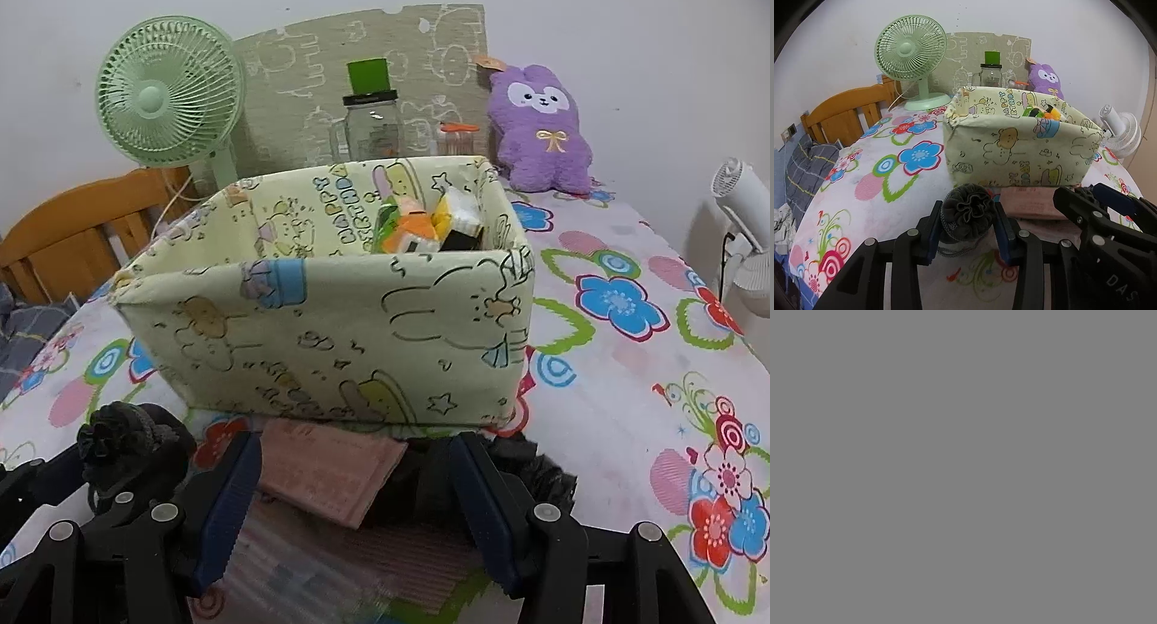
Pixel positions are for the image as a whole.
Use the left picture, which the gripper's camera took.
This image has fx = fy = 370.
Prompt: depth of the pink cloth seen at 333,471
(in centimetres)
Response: The camera is separated from the pink cloth seen at 333,471 by 13.9 cm.

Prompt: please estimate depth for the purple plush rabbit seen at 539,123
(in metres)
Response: Looking through the camera, the purple plush rabbit seen at 539,123 is about 0.424 m away.

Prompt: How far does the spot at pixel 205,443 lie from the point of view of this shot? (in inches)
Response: The camera sees the spot at pixel 205,443 at a depth of 7.5 in.

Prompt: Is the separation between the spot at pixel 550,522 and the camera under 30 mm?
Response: no

